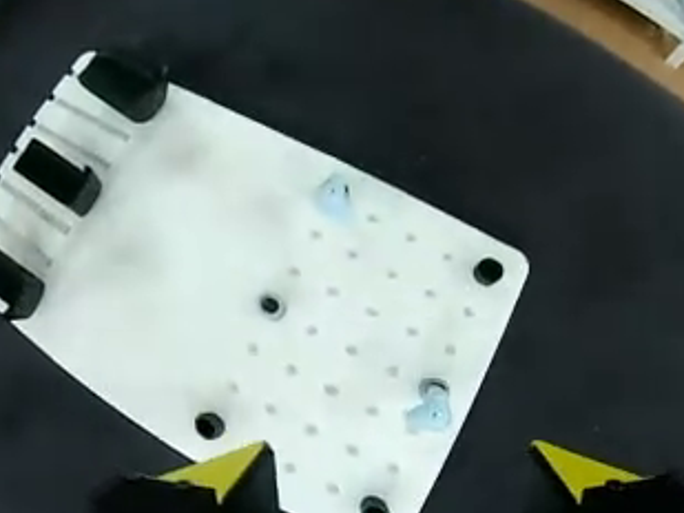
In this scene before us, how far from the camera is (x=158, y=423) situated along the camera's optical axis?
0.194 meters

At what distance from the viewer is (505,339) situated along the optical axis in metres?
0.213

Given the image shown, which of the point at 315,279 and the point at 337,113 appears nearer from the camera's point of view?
the point at 315,279

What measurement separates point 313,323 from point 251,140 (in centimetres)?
9.9

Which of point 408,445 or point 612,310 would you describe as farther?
point 612,310

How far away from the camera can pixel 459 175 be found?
0.783 ft

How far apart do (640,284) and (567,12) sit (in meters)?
1.396

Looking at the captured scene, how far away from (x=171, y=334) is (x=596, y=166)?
0.246 m

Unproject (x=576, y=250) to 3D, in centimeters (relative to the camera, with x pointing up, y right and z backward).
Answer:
(0.4, 12.4, -22.7)

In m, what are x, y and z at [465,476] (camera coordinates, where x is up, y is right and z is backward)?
(-0.102, 0.055, -0.195)

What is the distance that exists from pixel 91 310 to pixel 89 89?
118mm

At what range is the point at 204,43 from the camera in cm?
26.4

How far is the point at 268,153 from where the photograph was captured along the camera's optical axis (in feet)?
0.760

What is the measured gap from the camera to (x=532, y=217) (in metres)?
0.232

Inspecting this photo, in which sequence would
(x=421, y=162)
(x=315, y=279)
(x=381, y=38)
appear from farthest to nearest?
(x=381, y=38), (x=421, y=162), (x=315, y=279)

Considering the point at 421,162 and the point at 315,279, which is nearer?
the point at 315,279

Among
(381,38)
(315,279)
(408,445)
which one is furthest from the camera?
(381,38)

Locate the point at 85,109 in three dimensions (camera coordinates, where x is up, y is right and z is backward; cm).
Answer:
(8.8, -15.6, -24.0)

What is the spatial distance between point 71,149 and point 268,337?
160mm

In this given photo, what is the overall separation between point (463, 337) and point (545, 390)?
0.052 meters

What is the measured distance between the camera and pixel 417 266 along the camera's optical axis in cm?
21.6

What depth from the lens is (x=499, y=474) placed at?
0.195 m

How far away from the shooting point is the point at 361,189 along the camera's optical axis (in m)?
0.227
